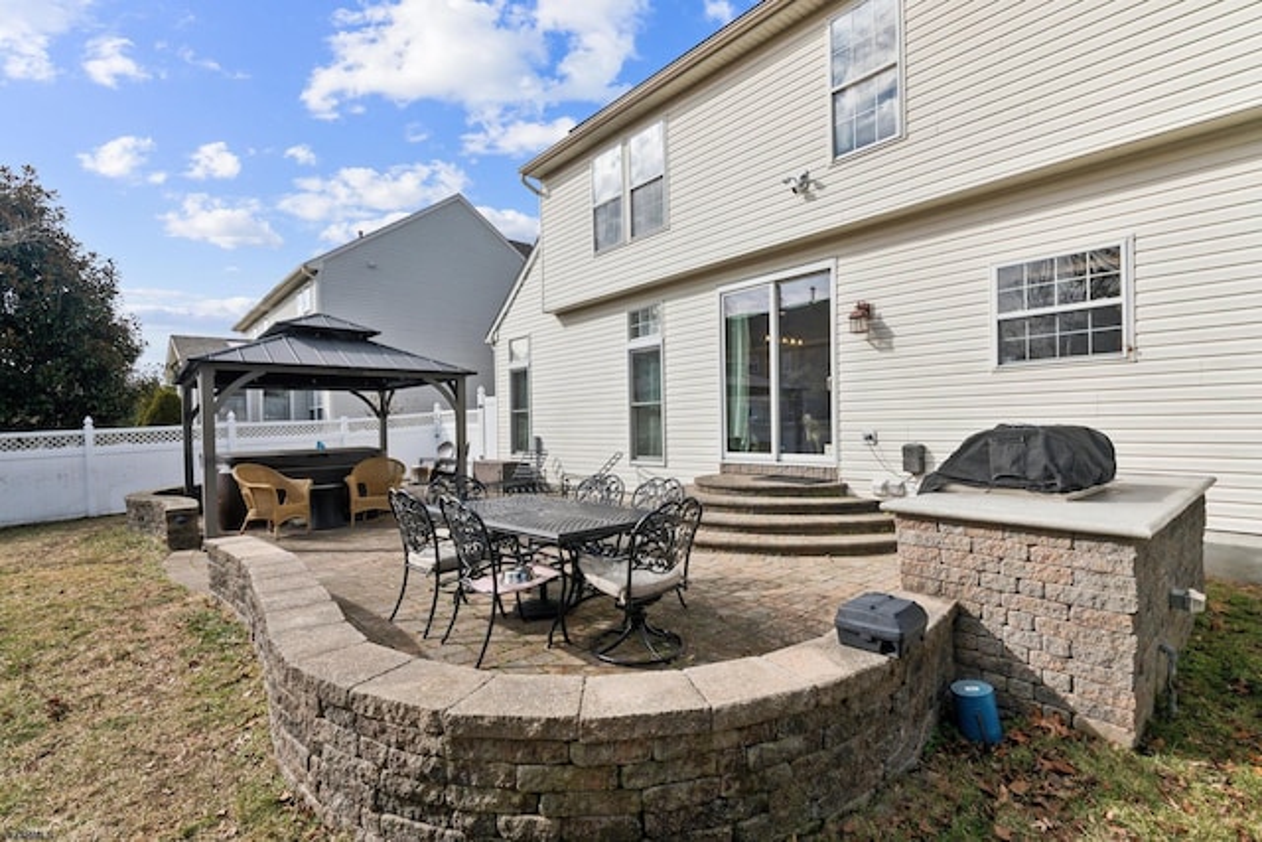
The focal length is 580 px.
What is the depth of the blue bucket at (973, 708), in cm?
318.8
